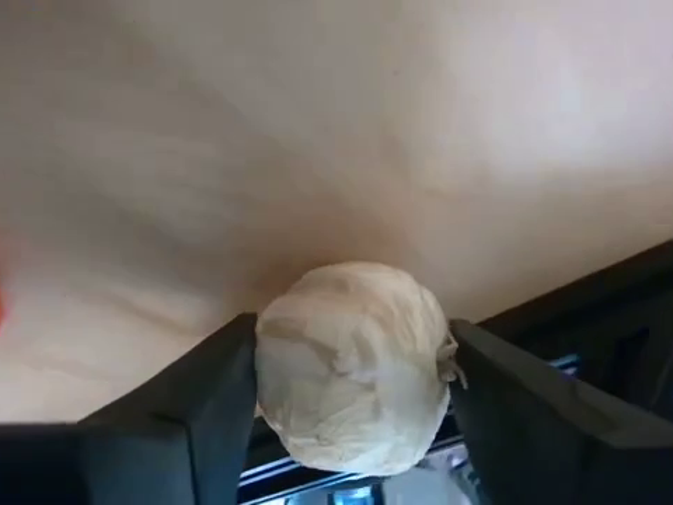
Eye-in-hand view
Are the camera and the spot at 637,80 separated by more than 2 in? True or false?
True.
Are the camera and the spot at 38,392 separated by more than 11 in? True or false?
False.
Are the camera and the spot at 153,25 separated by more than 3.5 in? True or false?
False.
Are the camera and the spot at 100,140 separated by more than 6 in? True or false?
False.
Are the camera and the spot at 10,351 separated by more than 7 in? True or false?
False.
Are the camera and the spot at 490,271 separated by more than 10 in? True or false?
False.
